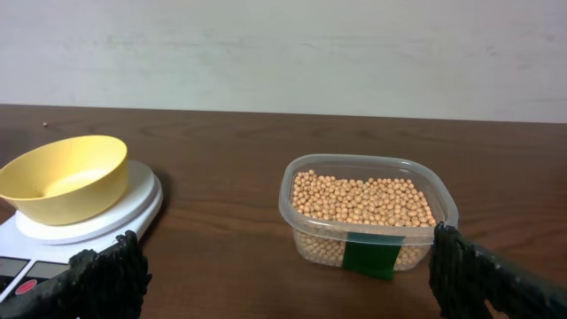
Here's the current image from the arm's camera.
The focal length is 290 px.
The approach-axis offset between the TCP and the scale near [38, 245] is 5.9 in.
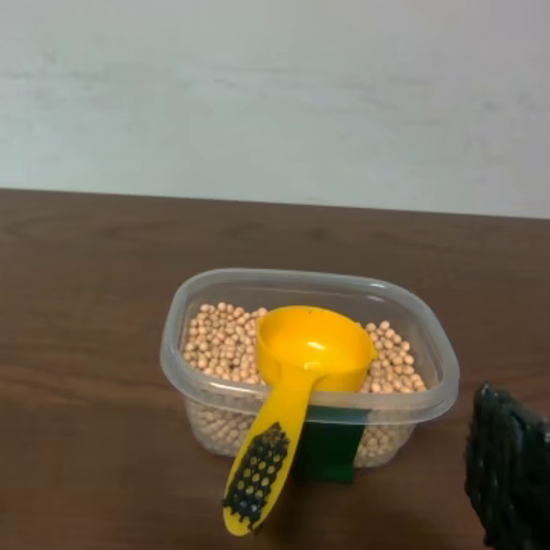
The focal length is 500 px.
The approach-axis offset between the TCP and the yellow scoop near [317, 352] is 6.6 in.
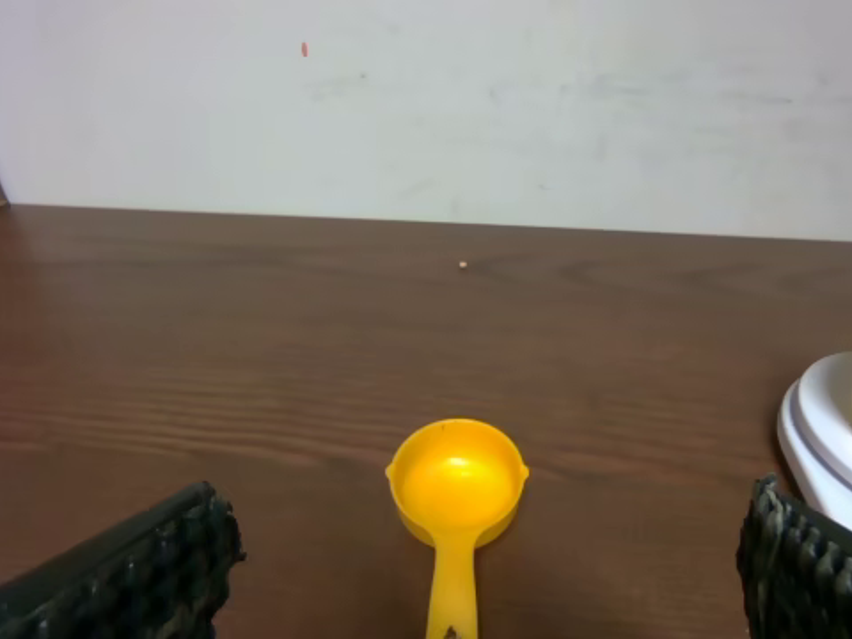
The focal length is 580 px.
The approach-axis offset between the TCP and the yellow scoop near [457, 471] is 6.5 in.
